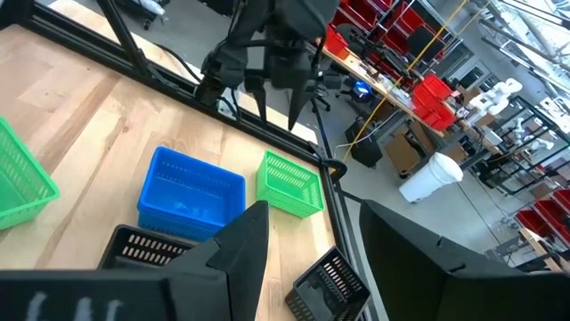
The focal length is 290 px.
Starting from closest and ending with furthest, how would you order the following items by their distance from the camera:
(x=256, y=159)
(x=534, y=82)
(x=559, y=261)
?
(x=256, y=159) → (x=559, y=261) → (x=534, y=82)

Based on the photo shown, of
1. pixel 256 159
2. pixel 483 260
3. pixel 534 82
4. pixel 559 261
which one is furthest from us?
pixel 534 82

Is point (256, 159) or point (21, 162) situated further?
point (256, 159)

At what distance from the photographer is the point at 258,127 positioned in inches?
28.74

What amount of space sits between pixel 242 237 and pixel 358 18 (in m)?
4.10

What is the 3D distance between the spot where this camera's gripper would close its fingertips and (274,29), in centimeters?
31.9

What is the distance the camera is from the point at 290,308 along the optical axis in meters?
0.45

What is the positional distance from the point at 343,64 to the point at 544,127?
3650 mm

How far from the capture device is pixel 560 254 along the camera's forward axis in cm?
191.2

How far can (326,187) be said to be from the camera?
0.75 meters

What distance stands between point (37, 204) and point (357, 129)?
9.937 ft

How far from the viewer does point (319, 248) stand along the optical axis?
0.59m

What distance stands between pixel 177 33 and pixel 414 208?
2.84 metres

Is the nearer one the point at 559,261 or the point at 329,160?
the point at 329,160

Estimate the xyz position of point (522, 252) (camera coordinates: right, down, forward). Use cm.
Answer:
(179.4, 67.8, 213.4)

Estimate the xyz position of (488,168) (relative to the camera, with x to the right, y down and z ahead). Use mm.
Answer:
(3282, 96, 4549)

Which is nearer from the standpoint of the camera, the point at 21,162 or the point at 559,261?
the point at 21,162

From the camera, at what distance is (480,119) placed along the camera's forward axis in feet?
8.83

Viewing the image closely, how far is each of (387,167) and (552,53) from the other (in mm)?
3036

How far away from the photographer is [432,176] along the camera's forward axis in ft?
8.95

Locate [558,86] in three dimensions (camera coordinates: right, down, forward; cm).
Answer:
(386.5, -104.8, 400.1)

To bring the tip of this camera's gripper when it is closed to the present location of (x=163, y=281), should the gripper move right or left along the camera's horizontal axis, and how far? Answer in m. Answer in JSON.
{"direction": "left", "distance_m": 0.025}

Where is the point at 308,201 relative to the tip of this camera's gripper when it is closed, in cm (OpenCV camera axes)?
(4.8, 7.1, 53.5)

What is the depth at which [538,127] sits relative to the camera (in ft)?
13.37

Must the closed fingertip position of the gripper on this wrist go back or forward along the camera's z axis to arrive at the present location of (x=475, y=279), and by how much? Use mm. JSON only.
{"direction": "back", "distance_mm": 58}

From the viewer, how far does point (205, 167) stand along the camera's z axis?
1.542ft

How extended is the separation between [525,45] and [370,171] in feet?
11.06
